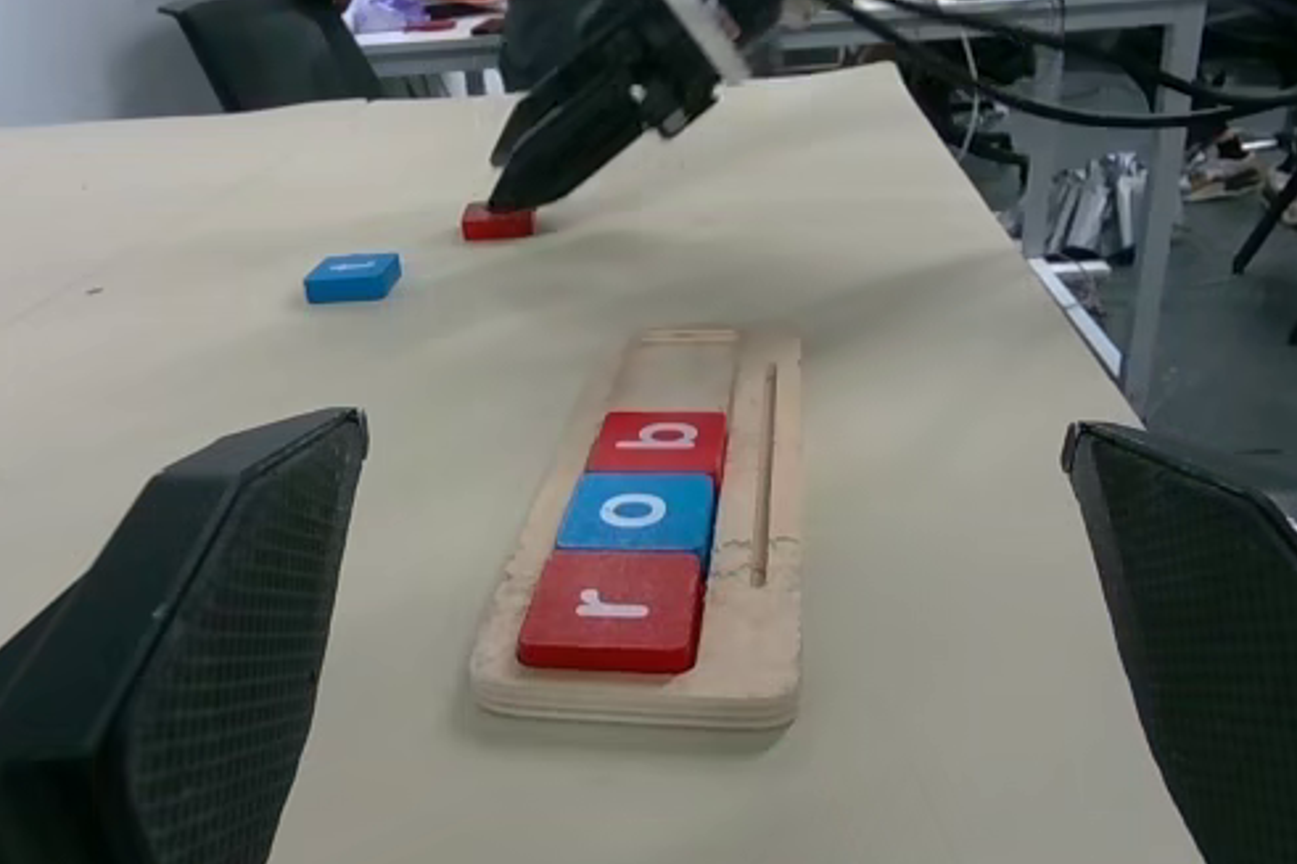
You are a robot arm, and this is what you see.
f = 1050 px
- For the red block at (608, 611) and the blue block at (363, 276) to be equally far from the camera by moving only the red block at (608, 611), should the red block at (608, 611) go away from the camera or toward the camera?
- Away from the camera
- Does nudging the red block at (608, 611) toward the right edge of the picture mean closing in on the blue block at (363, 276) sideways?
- No
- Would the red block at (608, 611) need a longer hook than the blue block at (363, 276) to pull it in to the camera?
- No
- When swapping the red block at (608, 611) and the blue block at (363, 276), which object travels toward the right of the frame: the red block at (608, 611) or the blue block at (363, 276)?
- The blue block
